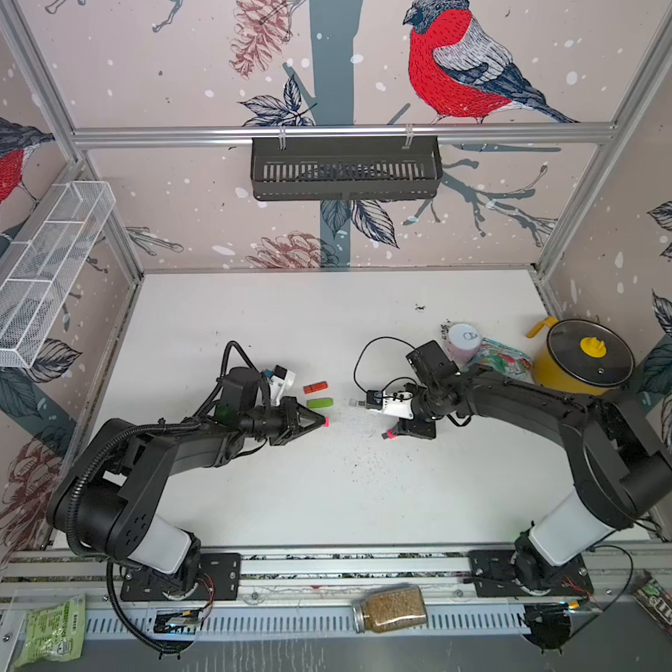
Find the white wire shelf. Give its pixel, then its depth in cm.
(44, 258), 82.6 cm
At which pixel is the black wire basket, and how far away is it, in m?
(352, 167), 1.077 m
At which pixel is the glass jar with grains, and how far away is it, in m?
(389, 608), 0.677 m
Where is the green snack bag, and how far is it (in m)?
(62, 628), 0.694 m
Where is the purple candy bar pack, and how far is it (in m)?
(651, 596), 0.710 m
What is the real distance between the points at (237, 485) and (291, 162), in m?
0.699
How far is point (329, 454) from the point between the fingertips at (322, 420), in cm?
8.8
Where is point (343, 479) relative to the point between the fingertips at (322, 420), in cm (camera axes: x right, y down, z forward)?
4.2, 12.0, 0.4
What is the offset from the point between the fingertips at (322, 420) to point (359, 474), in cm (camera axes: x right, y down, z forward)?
7.4, 11.1, 0.6
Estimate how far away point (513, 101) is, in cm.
92.1
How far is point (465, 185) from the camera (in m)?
1.080
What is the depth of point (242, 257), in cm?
125.4
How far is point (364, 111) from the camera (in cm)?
94.6
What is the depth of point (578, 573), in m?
0.742
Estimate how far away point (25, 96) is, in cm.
84.5
